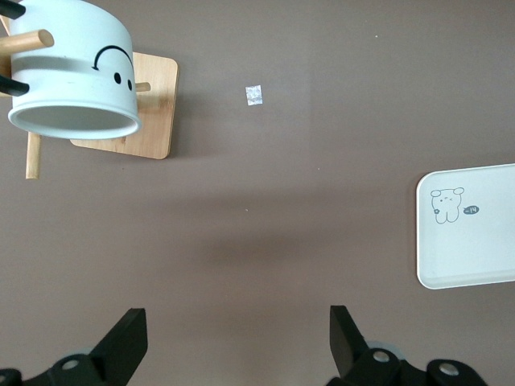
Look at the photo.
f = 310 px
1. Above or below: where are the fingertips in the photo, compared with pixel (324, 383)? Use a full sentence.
In the photo, the fingertips are above pixel (324, 383).
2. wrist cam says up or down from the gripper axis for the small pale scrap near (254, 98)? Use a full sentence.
For the fingers to point right at the small pale scrap near (254, 98), the wrist-cam view says move up.
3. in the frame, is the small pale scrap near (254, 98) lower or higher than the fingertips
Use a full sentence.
The small pale scrap near (254, 98) is higher in the frame.
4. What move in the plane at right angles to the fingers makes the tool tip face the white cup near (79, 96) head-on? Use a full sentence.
Centering the claw on the white cup near (79, 96) means moving it 120 mm left and 128 mm up.
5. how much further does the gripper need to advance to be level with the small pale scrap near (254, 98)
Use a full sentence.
The fingertips would draw even with the small pale scrap near (254, 98) after a forward move of 362 mm.
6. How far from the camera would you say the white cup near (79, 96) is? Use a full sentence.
The white cup near (79, 96) is at a depth of 223 mm.
